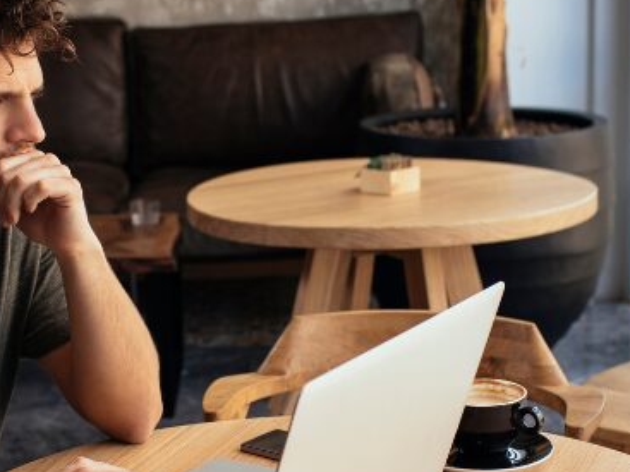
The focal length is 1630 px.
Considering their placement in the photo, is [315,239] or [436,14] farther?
[436,14]

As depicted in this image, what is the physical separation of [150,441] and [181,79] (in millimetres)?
4085

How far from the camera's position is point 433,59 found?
6.28 metres

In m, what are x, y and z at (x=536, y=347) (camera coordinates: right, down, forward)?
(0.30, 0.15, 2.22)

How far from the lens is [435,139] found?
13.7 feet

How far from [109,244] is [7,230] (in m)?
2.27

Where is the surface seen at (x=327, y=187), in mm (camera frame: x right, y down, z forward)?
(26, -107, 3639)

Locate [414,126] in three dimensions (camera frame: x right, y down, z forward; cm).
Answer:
(28, -31, 472)

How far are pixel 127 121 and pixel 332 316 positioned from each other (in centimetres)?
368

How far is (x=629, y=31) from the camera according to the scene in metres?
5.33

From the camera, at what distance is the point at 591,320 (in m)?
5.26

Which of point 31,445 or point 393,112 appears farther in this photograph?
point 393,112

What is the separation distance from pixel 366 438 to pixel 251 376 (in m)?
0.96

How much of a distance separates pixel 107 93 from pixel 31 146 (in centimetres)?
410

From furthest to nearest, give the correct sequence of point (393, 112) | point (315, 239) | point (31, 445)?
point (393, 112) → point (31, 445) → point (315, 239)

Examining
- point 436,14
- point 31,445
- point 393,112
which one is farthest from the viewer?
point 436,14

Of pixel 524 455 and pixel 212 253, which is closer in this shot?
pixel 524 455

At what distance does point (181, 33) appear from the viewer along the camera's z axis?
5954 millimetres

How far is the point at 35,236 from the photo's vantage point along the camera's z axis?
1.84m

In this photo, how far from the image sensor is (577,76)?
545 centimetres

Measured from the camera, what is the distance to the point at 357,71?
5.77 m

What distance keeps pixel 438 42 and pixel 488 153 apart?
7.36 ft

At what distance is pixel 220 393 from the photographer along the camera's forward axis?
7.12 feet
